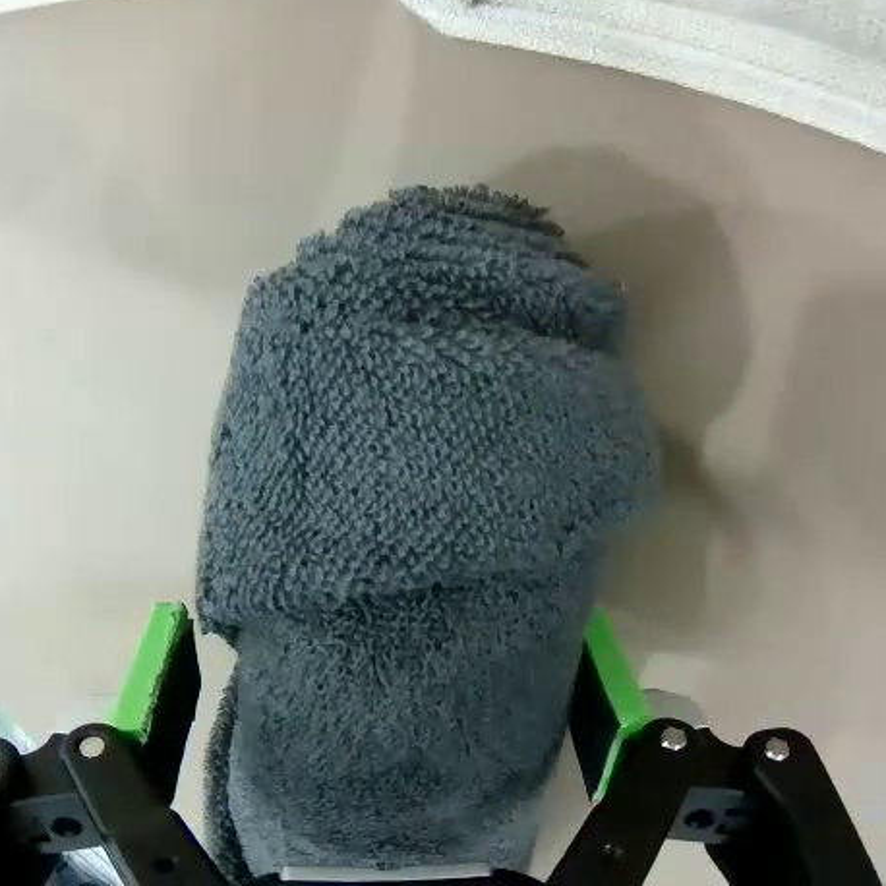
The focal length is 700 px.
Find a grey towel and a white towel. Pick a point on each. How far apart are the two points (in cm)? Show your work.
Grey towel: at (432, 445), depth ≈ 9.2 cm
White towel: at (885, 53), depth ≈ 8.8 cm
Gap across the image ≈ 10.5 cm
Depth gap = 9.2 - 8.8 = 0.4 cm
Distance = √(gap across the image² + depth gap²) = √(10.5² + 0.4²) = 10.5 cm
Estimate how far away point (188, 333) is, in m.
0.199
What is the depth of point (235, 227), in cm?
18.6
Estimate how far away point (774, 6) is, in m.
0.091
